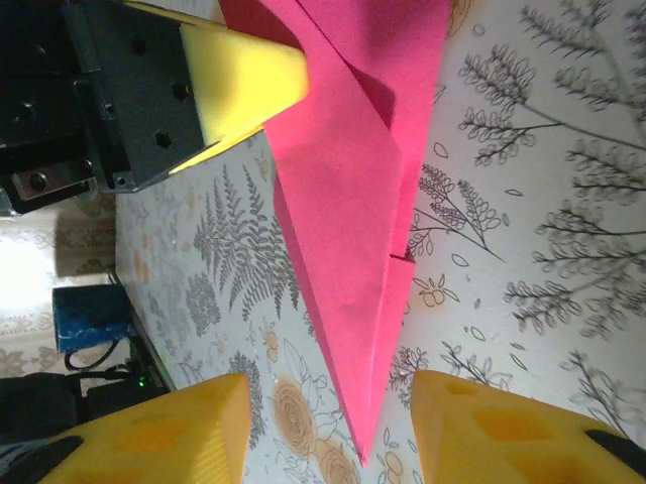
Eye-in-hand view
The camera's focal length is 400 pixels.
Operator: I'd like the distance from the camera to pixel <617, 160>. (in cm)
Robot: 9.2 centimetres.
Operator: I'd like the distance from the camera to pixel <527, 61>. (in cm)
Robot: 10.7 centimetres.
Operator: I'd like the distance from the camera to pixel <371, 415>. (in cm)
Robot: 15.8 centimetres.
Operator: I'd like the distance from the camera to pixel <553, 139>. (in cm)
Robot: 10.3 centimetres.
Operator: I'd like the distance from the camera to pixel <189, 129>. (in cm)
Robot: 12.4 centimetres.
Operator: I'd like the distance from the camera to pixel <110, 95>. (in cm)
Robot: 12.6 centimetres.
